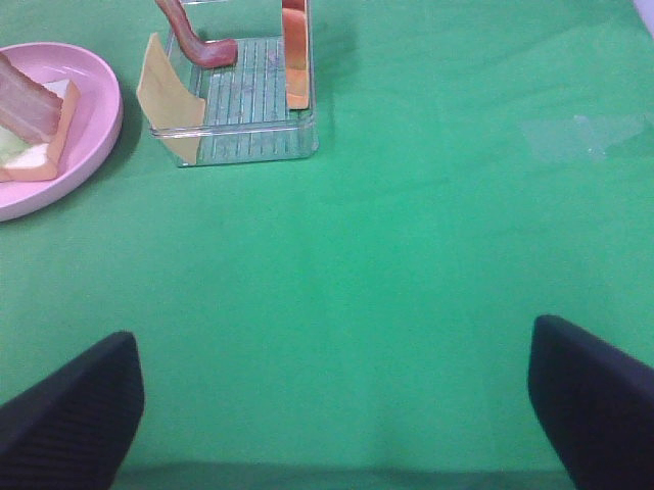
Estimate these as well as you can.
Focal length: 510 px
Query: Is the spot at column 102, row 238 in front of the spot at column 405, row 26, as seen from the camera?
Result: Yes
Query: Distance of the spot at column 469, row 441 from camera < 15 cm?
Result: No
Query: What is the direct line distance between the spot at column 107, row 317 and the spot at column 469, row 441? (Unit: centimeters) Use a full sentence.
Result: The estimated distance from the spot at column 469, row 441 to the spot at column 107, row 317 is 25.4 cm.
